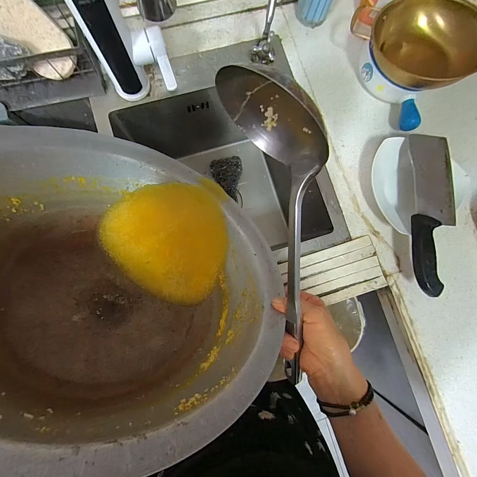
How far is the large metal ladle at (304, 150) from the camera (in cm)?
25.8
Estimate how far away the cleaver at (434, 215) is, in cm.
42.1
